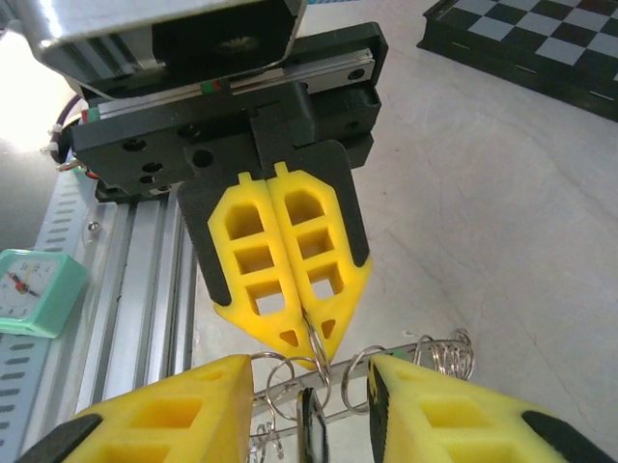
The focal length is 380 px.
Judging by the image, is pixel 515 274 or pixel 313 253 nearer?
pixel 313 253

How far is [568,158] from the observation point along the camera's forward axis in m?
0.376

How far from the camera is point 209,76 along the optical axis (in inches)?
3.98

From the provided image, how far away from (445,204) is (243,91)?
0.911ft

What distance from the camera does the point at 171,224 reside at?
350 mm

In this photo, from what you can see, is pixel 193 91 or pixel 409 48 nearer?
pixel 193 91

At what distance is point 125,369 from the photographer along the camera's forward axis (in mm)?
279

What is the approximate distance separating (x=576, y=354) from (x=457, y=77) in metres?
0.332

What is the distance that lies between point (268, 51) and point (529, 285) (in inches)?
11.66

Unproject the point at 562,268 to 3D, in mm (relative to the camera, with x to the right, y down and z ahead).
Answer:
(212, 30, 310)

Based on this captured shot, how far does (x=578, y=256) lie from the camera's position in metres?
0.316

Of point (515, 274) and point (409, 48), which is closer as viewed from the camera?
point (515, 274)

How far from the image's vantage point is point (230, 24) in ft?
0.235

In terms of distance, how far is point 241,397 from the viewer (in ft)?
0.268

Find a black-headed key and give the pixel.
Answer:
(311,429)

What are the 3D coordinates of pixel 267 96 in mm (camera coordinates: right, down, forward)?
(-11, -42, 117)

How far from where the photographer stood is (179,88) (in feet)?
0.383

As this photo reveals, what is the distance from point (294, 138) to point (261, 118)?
0.012 meters
